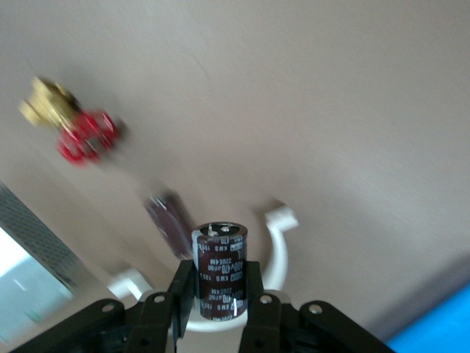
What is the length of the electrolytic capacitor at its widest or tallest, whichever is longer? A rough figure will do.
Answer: about 0.05 metres
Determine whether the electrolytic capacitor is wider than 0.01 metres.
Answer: yes
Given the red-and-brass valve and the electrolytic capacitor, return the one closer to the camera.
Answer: the electrolytic capacitor
